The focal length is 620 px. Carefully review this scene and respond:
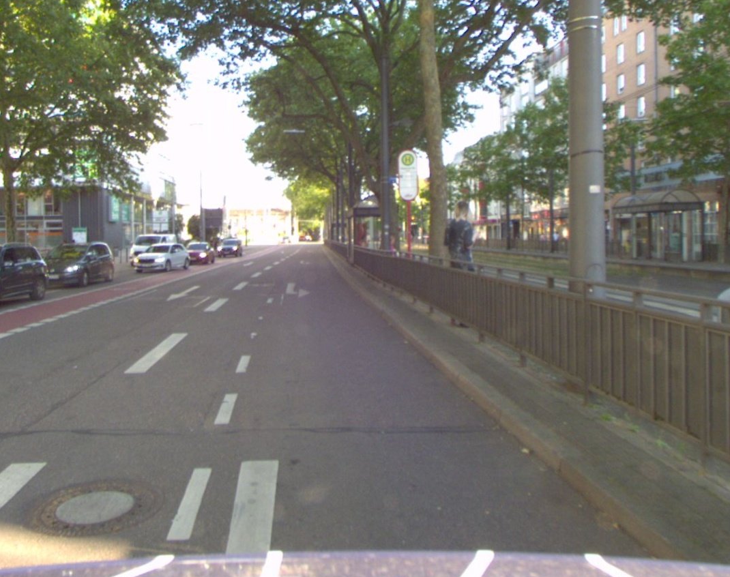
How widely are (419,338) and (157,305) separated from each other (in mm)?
8601

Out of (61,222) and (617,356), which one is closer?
(617,356)

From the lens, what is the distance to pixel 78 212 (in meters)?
55.4

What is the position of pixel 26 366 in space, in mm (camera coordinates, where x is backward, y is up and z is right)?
(-8069, -1088, -4713)

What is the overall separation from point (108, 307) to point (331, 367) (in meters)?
9.32

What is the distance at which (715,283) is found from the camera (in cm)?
2201

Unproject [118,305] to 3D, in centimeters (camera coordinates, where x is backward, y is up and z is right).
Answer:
(-1542, -46, -649)

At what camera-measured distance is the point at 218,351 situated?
9.09 meters

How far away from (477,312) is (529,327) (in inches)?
68.5

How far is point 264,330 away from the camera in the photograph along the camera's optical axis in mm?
11127

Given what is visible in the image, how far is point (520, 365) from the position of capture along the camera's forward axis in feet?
21.7

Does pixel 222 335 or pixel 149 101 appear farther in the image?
pixel 149 101

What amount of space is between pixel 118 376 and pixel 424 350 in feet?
13.0

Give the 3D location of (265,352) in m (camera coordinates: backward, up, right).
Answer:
(-8.96, -0.92, -1.51)

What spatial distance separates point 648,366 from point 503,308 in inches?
109

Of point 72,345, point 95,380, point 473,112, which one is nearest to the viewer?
point 95,380

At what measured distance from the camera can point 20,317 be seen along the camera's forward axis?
1319cm

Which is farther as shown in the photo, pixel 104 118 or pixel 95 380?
pixel 104 118

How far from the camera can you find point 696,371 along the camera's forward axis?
12.6ft

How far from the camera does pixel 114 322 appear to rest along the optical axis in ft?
40.2

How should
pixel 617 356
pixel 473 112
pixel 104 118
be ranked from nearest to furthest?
pixel 617 356
pixel 104 118
pixel 473 112

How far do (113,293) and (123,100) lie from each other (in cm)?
1507

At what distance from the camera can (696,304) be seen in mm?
15909
